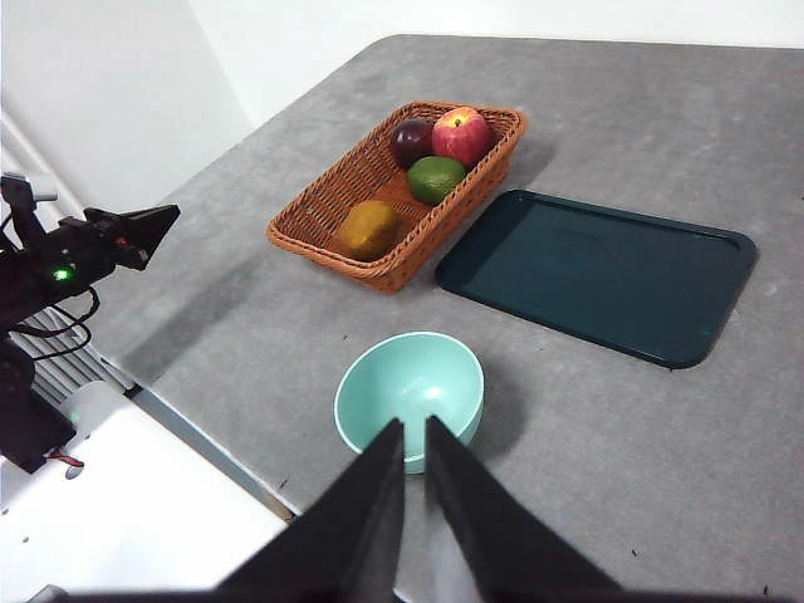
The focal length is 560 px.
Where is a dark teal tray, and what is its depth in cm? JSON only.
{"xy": [646, 288], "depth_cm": 51.0}
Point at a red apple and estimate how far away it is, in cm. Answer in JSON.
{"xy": [461, 135], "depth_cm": 64.2}
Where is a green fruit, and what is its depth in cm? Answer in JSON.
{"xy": [434, 176], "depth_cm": 63.1}
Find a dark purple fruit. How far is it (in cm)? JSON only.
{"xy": [411, 138], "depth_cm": 68.2}
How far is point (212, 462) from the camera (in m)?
0.52
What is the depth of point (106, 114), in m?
1.41
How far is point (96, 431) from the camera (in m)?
0.57
